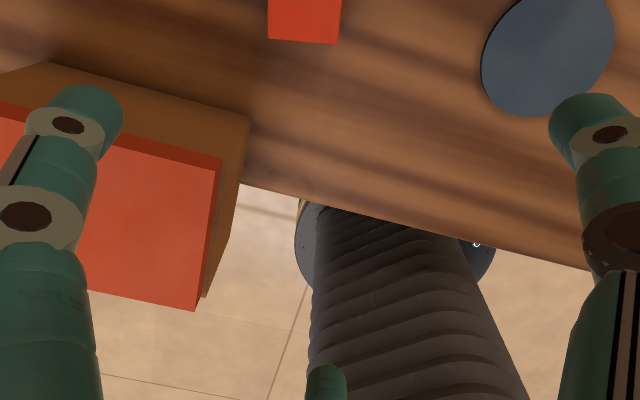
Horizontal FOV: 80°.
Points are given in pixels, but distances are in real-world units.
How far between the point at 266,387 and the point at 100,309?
31.86 inches

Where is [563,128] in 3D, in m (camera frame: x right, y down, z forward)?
(0.065, -0.019, 0.103)

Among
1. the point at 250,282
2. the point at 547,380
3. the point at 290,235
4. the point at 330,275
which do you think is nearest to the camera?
the point at 330,275

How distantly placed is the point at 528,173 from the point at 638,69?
0.12 m

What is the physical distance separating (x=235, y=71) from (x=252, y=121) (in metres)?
0.04

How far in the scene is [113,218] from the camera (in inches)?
10.72

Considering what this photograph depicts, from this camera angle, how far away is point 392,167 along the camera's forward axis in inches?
14.40

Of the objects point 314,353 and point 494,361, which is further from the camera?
point 314,353

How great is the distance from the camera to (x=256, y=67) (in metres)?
0.32

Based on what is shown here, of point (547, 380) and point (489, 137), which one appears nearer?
point (489, 137)

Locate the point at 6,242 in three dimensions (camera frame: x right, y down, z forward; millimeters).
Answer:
(-51, 7, 62)

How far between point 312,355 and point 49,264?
633mm

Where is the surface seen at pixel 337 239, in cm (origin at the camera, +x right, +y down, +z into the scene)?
(3.8, 8.6, 82.7)

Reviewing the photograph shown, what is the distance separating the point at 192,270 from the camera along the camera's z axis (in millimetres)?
295

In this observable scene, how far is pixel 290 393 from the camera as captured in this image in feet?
5.93

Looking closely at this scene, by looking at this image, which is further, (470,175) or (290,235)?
(290,235)

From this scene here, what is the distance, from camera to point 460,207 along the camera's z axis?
38.6 cm

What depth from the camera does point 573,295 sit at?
56.26 inches

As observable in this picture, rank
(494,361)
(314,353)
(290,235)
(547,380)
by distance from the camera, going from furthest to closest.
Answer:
(547,380) → (290,235) → (314,353) → (494,361)

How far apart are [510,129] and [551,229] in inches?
5.05

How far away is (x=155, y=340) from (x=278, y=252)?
2.451ft

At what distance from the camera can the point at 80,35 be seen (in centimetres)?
31.4

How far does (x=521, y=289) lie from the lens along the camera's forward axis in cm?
142.2
